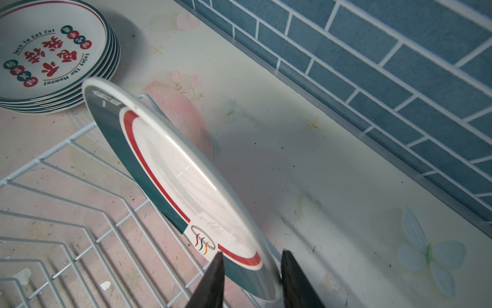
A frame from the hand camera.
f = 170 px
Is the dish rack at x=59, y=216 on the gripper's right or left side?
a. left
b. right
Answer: a.
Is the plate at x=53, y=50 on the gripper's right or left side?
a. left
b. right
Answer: a.
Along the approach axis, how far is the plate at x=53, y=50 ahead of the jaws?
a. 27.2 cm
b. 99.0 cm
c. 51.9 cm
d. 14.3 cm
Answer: a.
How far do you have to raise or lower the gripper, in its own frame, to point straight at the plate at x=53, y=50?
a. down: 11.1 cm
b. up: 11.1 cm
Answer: b.
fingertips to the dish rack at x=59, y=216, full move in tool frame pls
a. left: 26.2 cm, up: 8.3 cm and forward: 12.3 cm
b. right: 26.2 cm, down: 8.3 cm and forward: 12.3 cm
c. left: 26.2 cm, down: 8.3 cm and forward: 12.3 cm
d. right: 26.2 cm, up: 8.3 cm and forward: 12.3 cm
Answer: c.
